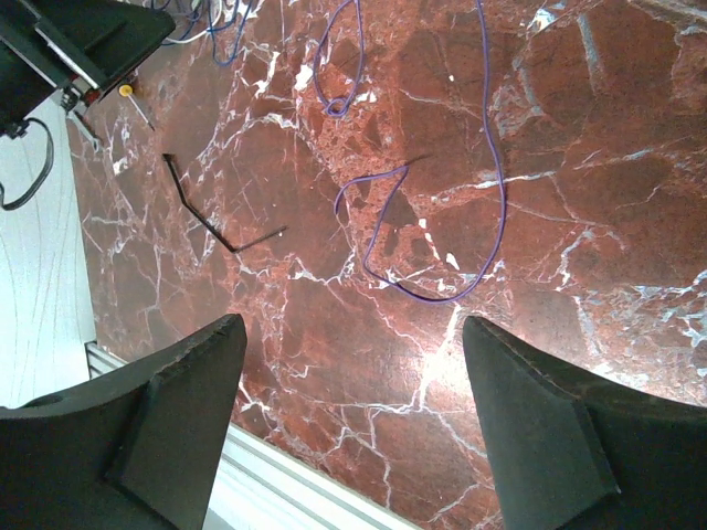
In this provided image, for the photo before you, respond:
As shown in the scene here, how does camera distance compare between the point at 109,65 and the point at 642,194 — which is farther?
the point at 109,65

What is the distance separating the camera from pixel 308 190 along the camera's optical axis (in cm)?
33.1

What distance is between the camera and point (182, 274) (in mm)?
493

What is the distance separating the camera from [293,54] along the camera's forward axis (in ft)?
1.056

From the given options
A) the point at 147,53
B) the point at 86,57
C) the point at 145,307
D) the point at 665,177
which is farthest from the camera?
the point at 145,307

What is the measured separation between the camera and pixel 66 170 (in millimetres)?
744

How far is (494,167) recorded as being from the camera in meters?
0.231

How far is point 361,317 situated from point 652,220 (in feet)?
0.610

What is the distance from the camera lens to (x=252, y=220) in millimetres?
386

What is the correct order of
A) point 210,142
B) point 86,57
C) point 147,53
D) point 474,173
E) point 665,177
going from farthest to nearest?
1. point 210,142
2. point 147,53
3. point 86,57
4. point 474,173
5. point 665,177

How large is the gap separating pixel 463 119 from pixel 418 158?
0.035 m

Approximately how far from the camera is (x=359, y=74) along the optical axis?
283 mm

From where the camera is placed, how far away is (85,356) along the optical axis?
79.1 centimetres

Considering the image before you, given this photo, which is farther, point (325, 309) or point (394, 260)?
point (325, 309)

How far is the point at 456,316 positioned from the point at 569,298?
0.215 feet

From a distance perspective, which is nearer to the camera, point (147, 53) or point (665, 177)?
point (665, 177)

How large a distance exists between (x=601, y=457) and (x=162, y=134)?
20.19 inches

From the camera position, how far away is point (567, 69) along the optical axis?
0.658ft

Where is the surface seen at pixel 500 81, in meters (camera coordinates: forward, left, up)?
(0.222, -0.075, 0.097)

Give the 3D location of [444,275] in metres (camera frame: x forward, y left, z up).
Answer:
(0.261, -0.053, -0.004)

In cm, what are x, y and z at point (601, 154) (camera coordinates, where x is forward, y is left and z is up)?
(19.6, -11.2, 5.2)

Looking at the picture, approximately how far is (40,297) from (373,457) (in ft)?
2.265

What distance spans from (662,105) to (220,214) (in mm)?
355
